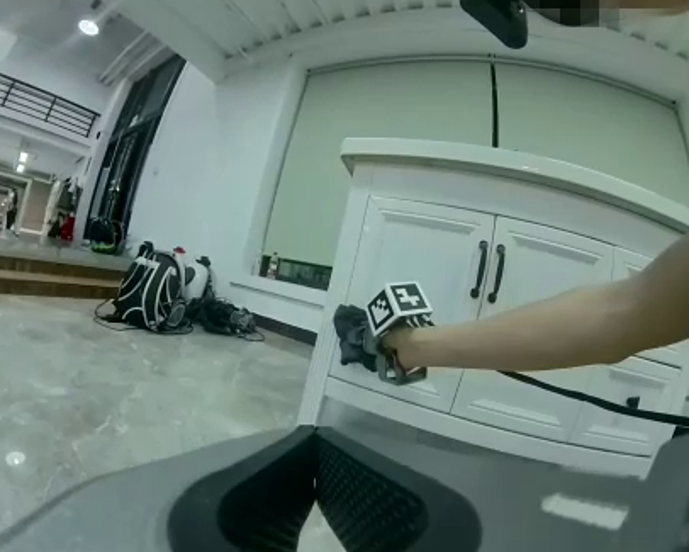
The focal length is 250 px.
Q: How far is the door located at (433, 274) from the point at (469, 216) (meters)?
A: My estimate is 0.15 m.
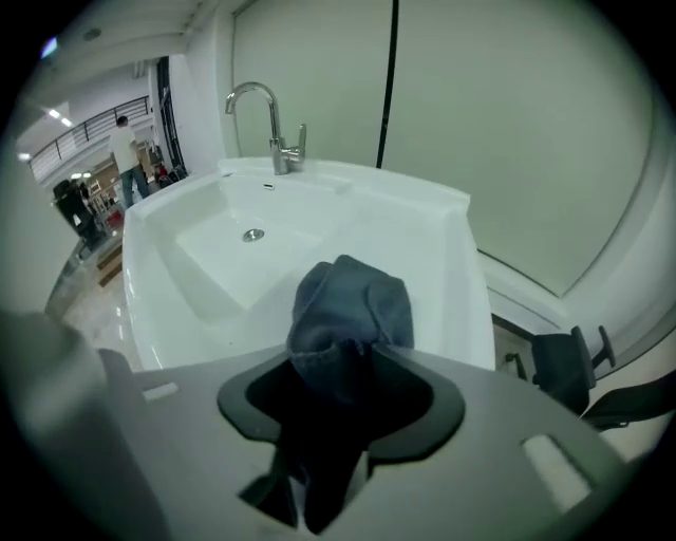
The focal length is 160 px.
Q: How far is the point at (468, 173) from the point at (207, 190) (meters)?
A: My estimate is 1.21 m.
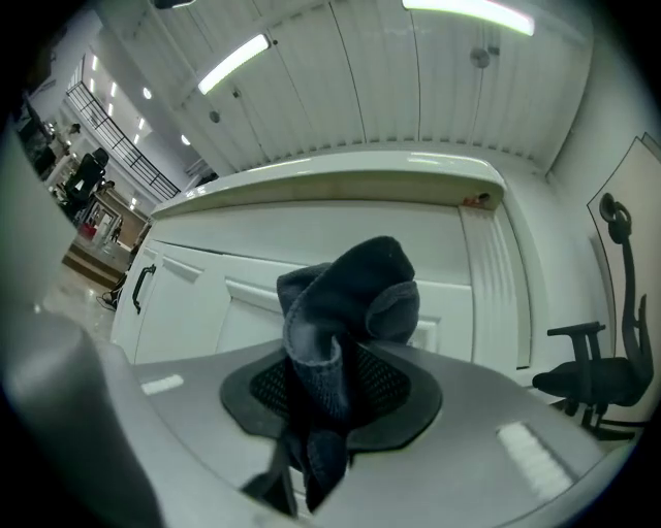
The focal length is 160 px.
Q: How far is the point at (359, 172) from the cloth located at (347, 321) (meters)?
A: My estimate is 0.14 m.
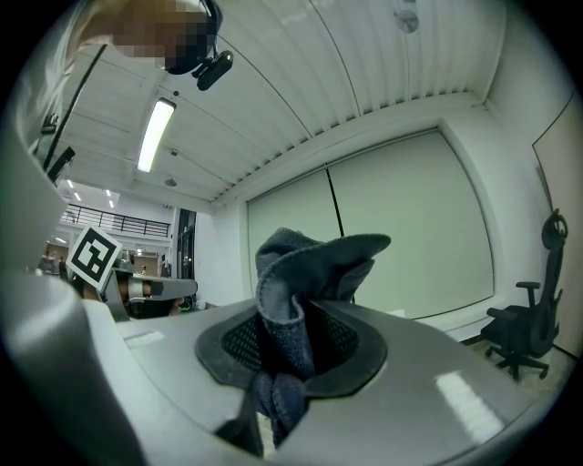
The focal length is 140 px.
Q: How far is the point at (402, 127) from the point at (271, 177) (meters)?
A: My estimate is 1.92 m.
